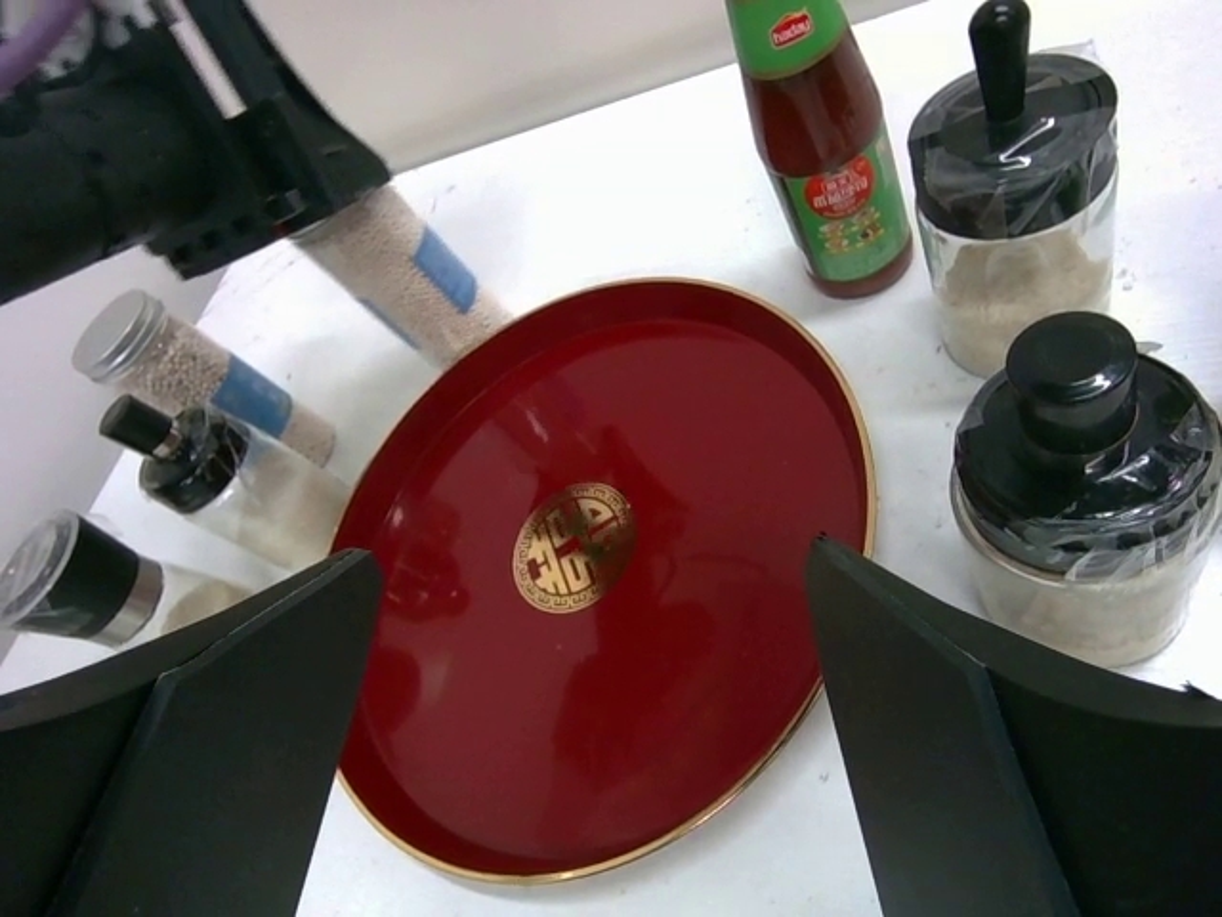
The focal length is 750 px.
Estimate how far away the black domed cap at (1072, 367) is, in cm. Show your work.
Real size ≈ 3.2 cm
Edge pixels: (1072, 314), (1072, 455)
Apparent size = 455 − 314 = 141 px
Distance = focal length × real size ÷ apparent size = 750 × 3.2 ÷ 141 = 17.0 cm
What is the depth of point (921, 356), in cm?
33.9
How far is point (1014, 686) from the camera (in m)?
0.07
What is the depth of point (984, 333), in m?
0.30
